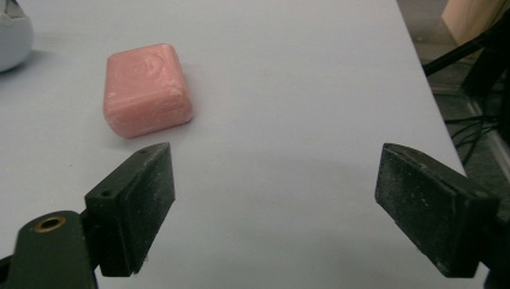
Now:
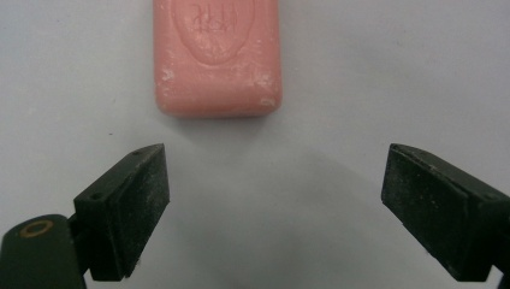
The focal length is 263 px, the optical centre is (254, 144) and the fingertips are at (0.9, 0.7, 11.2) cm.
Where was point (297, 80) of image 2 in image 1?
[206, 103]
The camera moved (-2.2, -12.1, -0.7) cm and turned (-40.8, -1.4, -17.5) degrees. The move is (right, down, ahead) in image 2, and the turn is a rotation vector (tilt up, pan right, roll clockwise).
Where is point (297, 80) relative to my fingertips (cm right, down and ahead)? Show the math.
Match in image 1: (206, 103)
Lens distortion: small
With the camera's turn undone = (206, 103) rotated by (40.8, 1.4, 17.5) degrees = (251, -184)
Shift in y = -184 - 80 = -264 px
Pixels from centre = -184 - 144 = -328 px
Depth = (focal length · move down - pixels from centre · move ahead) / shift = (263 · (-12.1) - (-328) · (-0.7)) / (-264) = (-3182.3 - 229.6) / (-264) = -3411.9 / (-264) = 12.9 cm
Right of the camera = (x - centre x) · depth / focal length = (297 - 254) · 12.9 / 263 = 2.1 cm
Down from the camera = (y - centre y) · depth / focal length = (80 - 144) · 12.9 / 263 = -3.1 cm
From the fingertips = (right, down, depth) - fingertips = (2.1, -3.1, 12.9) - (0.9, 0.7, 11.2) = (1.2, -3.8, 1.7) cm
Between the fingers? no
